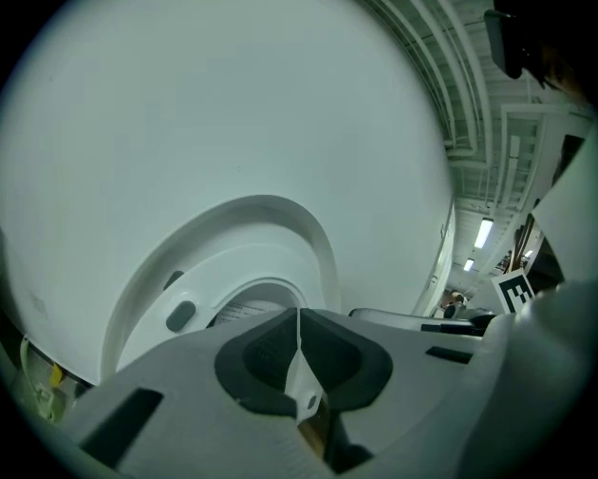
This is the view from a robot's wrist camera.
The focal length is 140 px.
Q: Compare the depth of point 343,112 and point 368,114; which is closer to the camera?
A: point 343,112
Q: Camera-wise, point 308,160 or point 278,120, which is closer?
A: point 278,120
Q: Pick the nearer of point 308,131 and point 248,127.
A: point 248,127
Q: How far does point 309,208 lie from the point of view of this shot? A rough figure will do.
A: 288 millimetres
